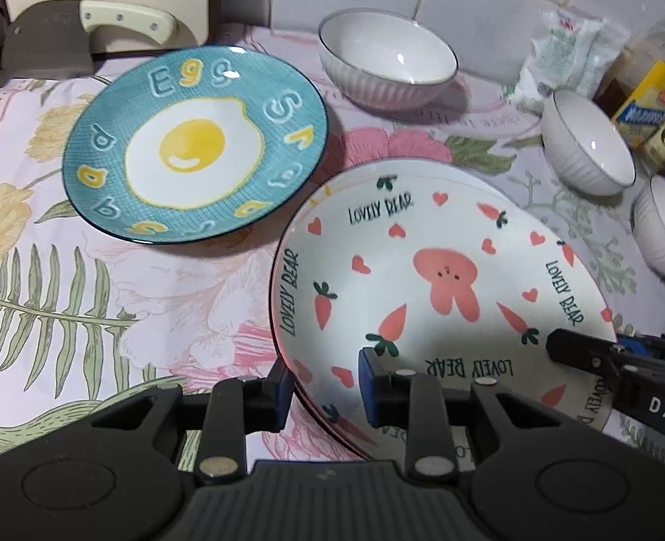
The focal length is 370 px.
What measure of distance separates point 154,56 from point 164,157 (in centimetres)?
15.2

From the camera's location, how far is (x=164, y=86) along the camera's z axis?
10.50 inches

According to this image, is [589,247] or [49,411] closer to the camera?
[49,411]

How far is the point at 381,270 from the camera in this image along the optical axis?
8.48 inches

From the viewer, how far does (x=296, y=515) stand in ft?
0.158

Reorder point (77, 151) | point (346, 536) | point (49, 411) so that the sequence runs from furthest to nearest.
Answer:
1. point (77, 151)
2. point (49, 411)
3. point (346, 536)

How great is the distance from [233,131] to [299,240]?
0.129 m

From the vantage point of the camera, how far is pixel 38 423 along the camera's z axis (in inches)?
6.54

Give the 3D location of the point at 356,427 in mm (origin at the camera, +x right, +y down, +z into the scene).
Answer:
(10, 65, 144)

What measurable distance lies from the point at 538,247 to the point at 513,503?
210mm

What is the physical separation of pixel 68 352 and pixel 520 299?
293 millimetres

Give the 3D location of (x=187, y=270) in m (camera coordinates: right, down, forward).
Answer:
(-0.092, -0.001, 0.224)

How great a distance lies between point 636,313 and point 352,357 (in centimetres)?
30.4

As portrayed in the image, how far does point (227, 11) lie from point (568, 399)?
1.482 feet

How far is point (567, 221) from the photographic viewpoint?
0.967ft

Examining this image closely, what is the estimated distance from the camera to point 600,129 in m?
0.299

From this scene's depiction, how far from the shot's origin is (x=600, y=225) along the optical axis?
0.304 metres

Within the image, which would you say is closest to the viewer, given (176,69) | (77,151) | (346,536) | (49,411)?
(346,536)

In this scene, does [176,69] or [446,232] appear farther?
[176,69]

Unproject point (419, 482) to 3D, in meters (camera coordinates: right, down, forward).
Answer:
(0.016, 0.038, 0.058)

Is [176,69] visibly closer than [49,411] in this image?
No

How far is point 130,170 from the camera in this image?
0.238 metres

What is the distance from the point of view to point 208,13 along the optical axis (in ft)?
0.881
